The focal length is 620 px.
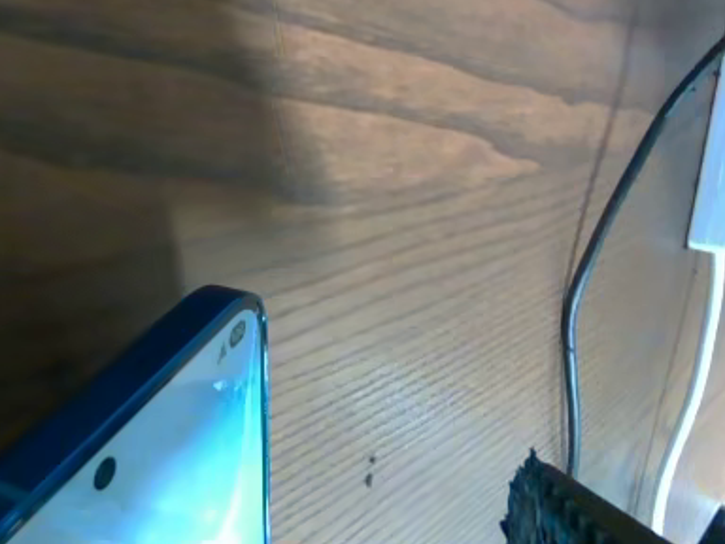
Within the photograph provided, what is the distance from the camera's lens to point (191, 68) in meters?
0.10

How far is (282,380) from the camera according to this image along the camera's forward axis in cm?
13.2

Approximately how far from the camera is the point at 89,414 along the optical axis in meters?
0.07

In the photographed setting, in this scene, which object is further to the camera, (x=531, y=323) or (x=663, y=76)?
(x=663, y=76)

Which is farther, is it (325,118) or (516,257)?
(516,257)

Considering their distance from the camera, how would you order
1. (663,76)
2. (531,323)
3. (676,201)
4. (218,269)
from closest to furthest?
(218,269) < (531,323) < (663,76) < (676,201)

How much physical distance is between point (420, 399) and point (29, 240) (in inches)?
4.90

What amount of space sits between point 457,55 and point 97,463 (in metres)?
0.13

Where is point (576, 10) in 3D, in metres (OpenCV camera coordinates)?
(0.067, -0.083, 0.206)

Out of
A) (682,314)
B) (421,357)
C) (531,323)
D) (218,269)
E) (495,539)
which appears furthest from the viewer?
(682,314)

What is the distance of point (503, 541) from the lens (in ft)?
0.84

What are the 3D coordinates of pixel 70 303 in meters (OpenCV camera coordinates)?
(-0.045, 0.005, 0.090)

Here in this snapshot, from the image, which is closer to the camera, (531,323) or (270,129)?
(270,129)

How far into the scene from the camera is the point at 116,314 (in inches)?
3.80

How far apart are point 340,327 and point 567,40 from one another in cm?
12.6

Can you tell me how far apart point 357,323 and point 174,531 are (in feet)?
0.25

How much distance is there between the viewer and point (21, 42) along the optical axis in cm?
7.7

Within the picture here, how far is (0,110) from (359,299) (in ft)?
0.30

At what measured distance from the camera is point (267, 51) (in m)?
0.11

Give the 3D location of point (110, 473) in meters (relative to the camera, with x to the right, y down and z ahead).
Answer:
(-0.029, 0.023, 0.067)

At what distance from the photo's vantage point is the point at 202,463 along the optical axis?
0.267ft

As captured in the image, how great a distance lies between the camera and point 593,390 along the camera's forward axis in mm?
305

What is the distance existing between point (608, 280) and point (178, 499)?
0.25 m
